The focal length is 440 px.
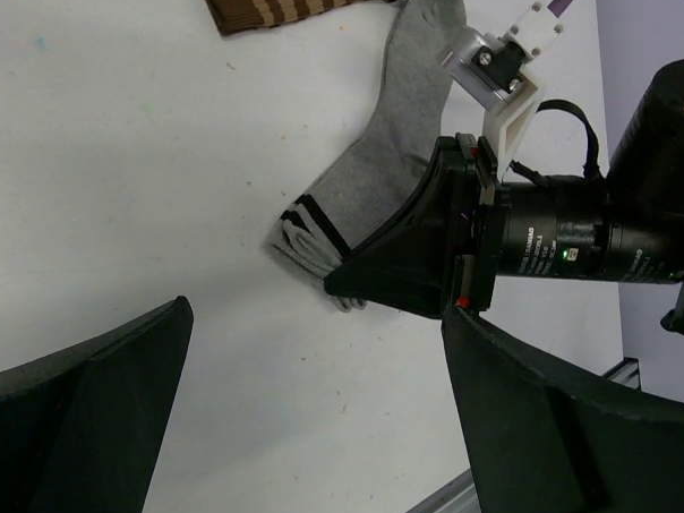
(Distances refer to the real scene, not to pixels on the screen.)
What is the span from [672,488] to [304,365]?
27.2 cm

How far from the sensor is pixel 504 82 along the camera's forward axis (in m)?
0.216

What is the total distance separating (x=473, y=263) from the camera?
0.247 meters

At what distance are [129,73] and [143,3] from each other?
1.67 inches

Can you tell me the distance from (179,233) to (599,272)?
9.45 inches

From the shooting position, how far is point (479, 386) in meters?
0.114

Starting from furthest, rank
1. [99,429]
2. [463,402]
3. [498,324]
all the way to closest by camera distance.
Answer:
[498,324]
[463,402]
[99,429]

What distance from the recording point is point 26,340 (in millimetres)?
211

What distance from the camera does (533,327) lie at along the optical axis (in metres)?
0.515

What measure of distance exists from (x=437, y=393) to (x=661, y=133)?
0.920 ft

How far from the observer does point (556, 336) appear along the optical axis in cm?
54.9

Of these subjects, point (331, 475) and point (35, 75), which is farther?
point (331, 475)

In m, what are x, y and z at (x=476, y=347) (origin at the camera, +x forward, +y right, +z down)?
(0.117, 0.035, 0.024)

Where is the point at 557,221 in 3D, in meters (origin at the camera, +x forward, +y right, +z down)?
(0.238, 0.115, -0.019)

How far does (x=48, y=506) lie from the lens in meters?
0.077

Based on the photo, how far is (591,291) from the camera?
2.029 feet

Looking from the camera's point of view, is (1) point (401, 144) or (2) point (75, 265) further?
(1) point (401, 144)

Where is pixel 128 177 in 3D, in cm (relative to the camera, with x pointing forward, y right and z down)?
(24.3, -11.8, -4.4)

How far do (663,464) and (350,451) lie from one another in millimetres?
312

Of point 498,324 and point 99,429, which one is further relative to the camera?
point 498,324

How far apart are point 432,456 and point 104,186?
0.341m

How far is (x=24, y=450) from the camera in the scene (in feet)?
0.228

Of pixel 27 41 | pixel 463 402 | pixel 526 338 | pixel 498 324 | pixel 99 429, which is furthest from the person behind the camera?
pixel 526 338
